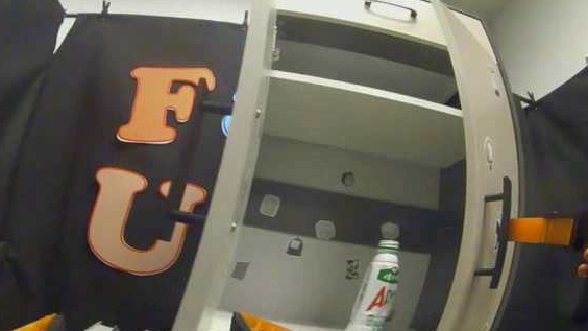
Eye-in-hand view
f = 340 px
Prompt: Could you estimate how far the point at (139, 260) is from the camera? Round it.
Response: approximately 84 cm

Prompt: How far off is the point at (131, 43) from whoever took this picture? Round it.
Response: approximately 106 cm

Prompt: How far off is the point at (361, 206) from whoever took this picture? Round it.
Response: approximately 81 cm

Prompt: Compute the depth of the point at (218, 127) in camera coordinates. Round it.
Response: approximately 101 cm

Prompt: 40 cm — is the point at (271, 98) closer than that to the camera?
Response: no

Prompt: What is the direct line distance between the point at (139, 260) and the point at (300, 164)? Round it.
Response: approximately 54 cm

